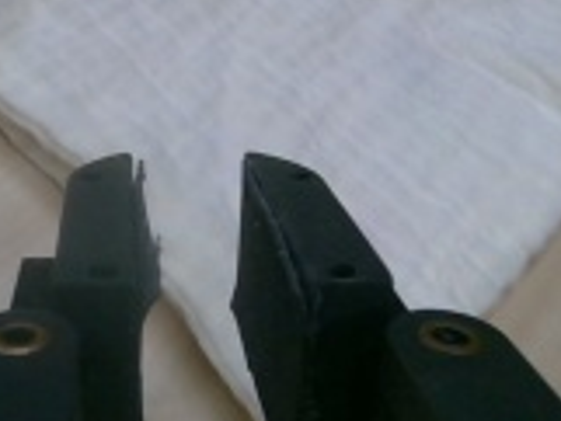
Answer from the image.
farther from lens, the point at (1, 130) or the point at (308, 15) ... The point at (308, 15)
the cloth @ (353, 36) camera distance ... 23.6 cm
farthest of the point at (172, 332) and the point at (259, 12) ... The point at (259, 12)
